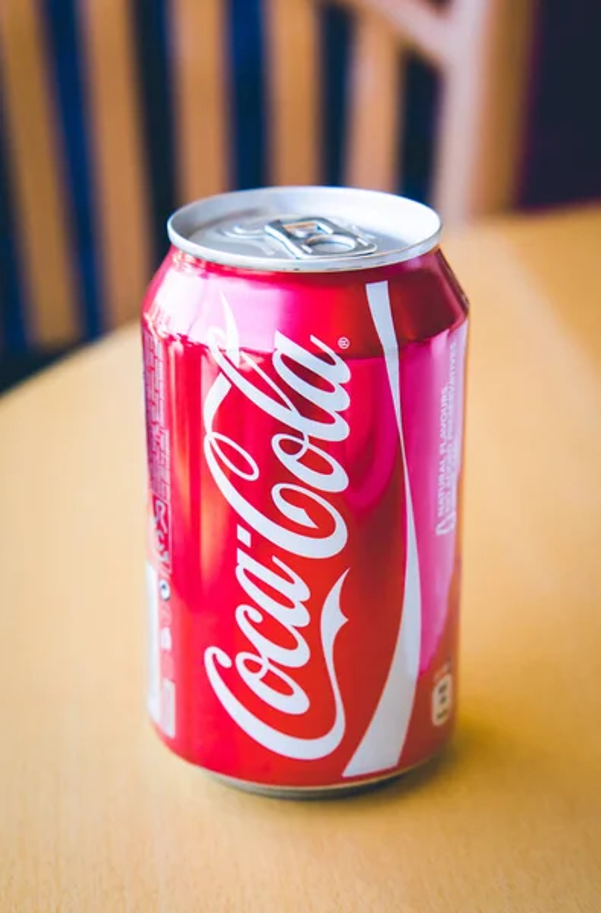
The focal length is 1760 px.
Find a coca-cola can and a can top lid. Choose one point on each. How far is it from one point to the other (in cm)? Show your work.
Coca-cola can: pixel (306, 489), depth ~ 33.4 cm
Can top lid: pixel (305, 227), depth ~ 35.6 cm
Offset in the image plane ~ 5.2 cm
Depth offset = 35.6 - 33.4 = 2.2 cm
Distance = sqrt(offset in the image plane**2 + depth offset**2) = sqrt(5.2**2 + 2.2**2) = 5.6 cm
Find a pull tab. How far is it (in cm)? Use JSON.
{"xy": [318, 238], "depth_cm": 35.0}
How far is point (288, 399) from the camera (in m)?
0.33
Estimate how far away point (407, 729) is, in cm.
35.9
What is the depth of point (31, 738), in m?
0.38
